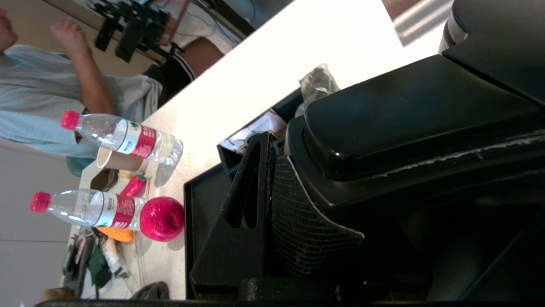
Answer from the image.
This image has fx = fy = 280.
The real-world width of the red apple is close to 7.4cm.
